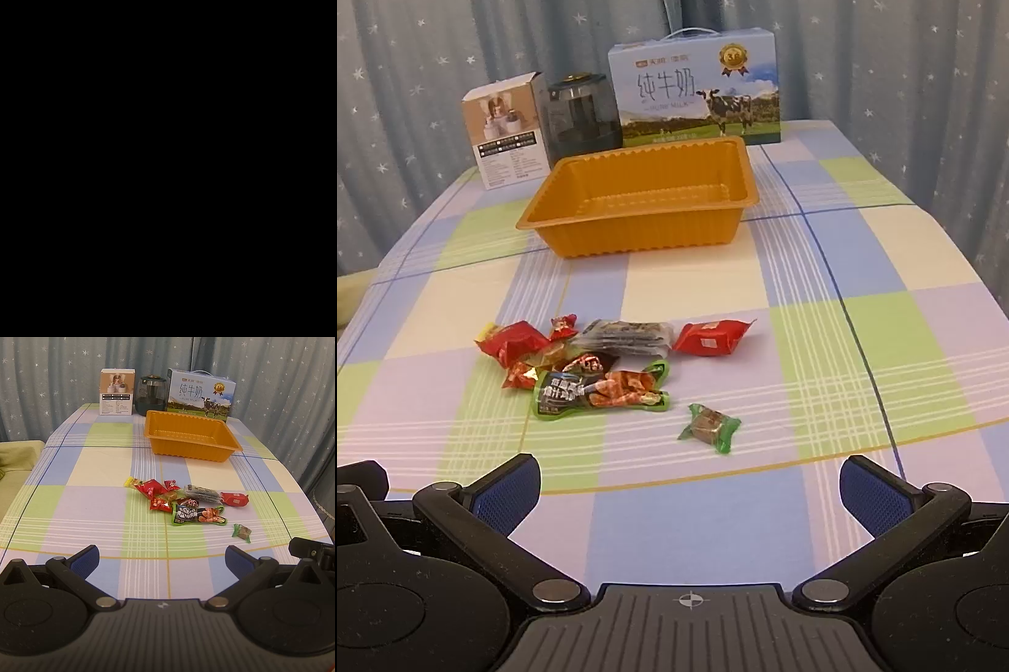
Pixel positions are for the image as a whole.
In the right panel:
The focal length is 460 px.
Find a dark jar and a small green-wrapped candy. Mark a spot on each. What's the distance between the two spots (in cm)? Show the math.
Dark jar: at (584, 112), depth ≈ 69.2 cm
Small green-wrapped candy: at (712, 426), depth ≈ 33.1 cm
Offset across the image ≈ 49.9 cm
Depth offset = 69.2 − 33.1 = 36.1 cm
Straight-line distance = √(offset across the image² + depth offset²) = √(49.9² + 36.1²) = 61.6 cm
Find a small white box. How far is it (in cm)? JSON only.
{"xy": [505, 133], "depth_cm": 69.6}
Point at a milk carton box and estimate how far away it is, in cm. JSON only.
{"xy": [698, 90], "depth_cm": 67.7}
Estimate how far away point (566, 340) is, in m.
0.42
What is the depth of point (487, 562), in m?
0.06
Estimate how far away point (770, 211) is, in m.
0.57
